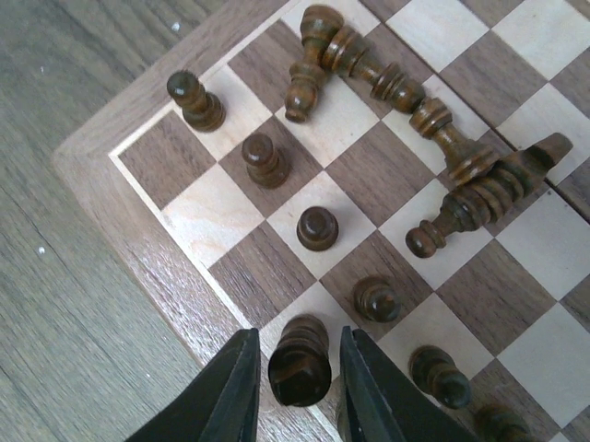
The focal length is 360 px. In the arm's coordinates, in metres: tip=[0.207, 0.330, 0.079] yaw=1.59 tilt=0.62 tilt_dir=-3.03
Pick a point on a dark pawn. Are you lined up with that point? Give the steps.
Dark pawn: pixel (300, 372)
Where the gripper would land if it went straight down: (299, 350)
Gap right in the image ≈ 0.001 m
Gap up in the image ≈ -0.003 m
Image right, in the arm's axes = (cos(yaw), sin(yaw)) = (cos(1.59), sin(1.59)) = (-0.019, 1.000)
Image up, in the arm's axes = (-sin(yaw), cos(yaw)) = (-1.000, -0.019)
Move = gap right × image right + gap up × image up = 0.001 × (-0.019, 1.000) + (-0.003) × (-1.000, -0.019) = (0.003, 0.001) m
Target = tip + move = (0.207, 0.330) + (0.003, 0.001) = (0.210, 0.331) m
Length of the move = √(0.003² + 0.001²) = 0.003 m
Lined up (within 0.02 m)? 0.003 < 0.02, so yes
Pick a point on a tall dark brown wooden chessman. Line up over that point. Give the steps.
Tall dark brown wooden chessman: pixel (477, 203)
Where the gripper would land if it went straight down: (299, 350)
Gap right in the image ≈ 0.058 m
Gap up in the image ≈ 0.044 m
Image right, in the arm's axes = (cos(yaw), sin(yaw)) = (cos(1.59), sin(1.59)) = (-0.019, 1.000)
Image up, in the arm's axes = (-sin(yaw), cos(yaw)) = (-1.000, -0.019)
Move = gap right × image right + gap up × image up = 0.058 × (-0.019, 1.000) + 0.044 × (-1.000, -0.019) = (-0.045, 0.057) m
Target = tip + move = (0.207, 0.330) + (-0.045, 0.057) = (0.162, 0.387) m
Length of the move = √((-0.045)² + 0.057²) = 0.073 m
Lined up already (within 0.02 m)? 0.073 ≥ 0.02, so no
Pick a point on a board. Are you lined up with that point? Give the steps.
Board: pixel (207, 241)
Where the gripper would land if it went straight down: (299, 350)
Gap right in the image ≈ -0.038 m
Gap up in the image ≈ 0.034 m
Image right, in the arm's axes = (cos(yaw), sin(yaw)) = (cos(1.59), sin(1.59)) = (-0.019, 1.000)
Image up, in the arm's axes = (-sin(yaw), cos(yaw)) = (-1.000, -0.019)
Move = gap right × image right + gap up × image up = -0.038 × (-0.019, 1.000) + 0.034 × (-1.000, -0.019) = (-0.033, -0.039) m
Target = tip + move = (0.207, 0.330) + (-0.033, -0.039) = (0.174, 0.291) m
Length of the move = √((-0.033)² + (-0.039)²) = 0.051 m
Lined up (within 0.02 m)? 0.051 ≥ 0.02, so no
